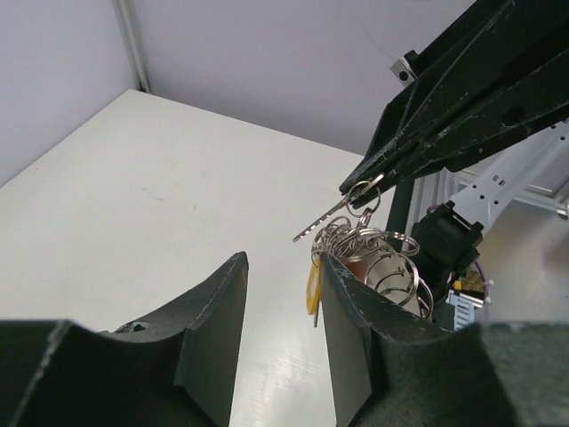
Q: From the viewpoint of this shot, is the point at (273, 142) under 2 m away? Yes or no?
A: yes
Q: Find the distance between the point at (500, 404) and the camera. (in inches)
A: about 1.2 in
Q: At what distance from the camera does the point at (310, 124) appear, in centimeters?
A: about 82.7 cm
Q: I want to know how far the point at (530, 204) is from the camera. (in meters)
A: about 0.710 m
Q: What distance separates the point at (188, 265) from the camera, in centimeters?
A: about 57.0 cm
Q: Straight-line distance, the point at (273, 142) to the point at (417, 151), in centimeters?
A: about 63.0 cm
